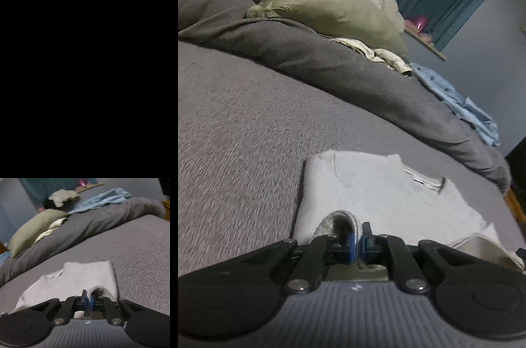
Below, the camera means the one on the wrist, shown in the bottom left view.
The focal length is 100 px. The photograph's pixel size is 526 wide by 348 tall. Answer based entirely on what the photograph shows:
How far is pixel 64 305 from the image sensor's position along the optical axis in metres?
0.08

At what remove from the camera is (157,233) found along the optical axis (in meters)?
0.34

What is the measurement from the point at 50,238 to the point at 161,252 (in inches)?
25.75

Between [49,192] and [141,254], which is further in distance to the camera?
[49,192]

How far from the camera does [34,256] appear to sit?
65.9cm

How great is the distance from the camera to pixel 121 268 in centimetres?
30.6

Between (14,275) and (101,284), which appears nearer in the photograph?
(101,284)

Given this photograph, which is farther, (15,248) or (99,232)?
(15,248)

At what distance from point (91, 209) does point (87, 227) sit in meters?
0.39

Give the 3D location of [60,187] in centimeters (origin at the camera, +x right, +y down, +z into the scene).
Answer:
(-69.9, -214.1, 211.5)

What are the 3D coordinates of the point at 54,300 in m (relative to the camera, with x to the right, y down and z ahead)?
(-0.032, 0.037, 0.091)

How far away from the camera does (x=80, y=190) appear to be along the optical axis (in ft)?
6.59

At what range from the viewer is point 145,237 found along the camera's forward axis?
0.36m

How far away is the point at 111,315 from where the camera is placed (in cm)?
6.1

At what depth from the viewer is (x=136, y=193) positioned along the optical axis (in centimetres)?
180.2

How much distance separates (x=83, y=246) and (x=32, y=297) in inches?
15.18

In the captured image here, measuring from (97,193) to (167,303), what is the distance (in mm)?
2653

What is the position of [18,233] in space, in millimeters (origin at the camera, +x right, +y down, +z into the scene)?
(-711, -328, 845)

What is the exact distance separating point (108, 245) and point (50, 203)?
7.541 ft

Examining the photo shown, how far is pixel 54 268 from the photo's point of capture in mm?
523

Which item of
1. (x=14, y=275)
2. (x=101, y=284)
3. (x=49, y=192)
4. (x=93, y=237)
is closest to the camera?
(x=101, y=284)

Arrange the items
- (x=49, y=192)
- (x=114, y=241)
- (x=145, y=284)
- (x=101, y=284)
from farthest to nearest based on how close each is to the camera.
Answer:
(x=49, y=192)
(x=114, y=241)
(x=101, y=284)
(x=145, y=284)

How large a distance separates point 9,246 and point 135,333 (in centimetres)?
125.5
